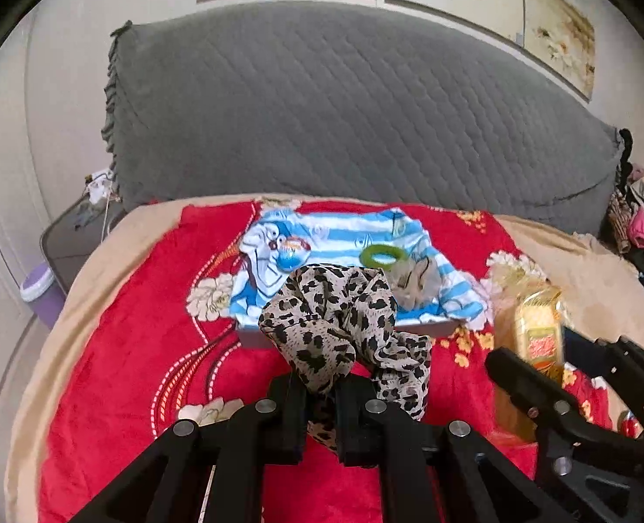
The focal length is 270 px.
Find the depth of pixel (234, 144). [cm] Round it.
63cm
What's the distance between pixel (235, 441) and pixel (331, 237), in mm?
452mm
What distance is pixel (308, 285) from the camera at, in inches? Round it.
5in
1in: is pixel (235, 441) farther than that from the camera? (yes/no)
Yes
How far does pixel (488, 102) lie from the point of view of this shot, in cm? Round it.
59cm
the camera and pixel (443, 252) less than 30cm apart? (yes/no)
No
